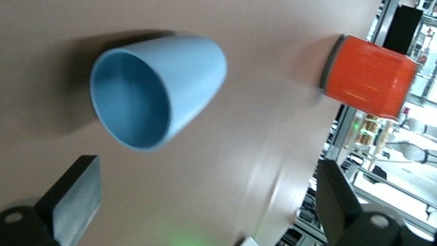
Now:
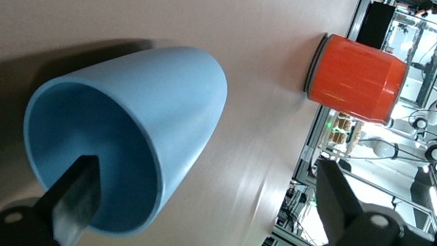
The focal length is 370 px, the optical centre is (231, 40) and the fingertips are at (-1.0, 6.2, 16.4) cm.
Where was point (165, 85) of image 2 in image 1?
[178, 61]
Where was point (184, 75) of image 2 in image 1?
[190, 53]
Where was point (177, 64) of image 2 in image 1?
[185, 45]
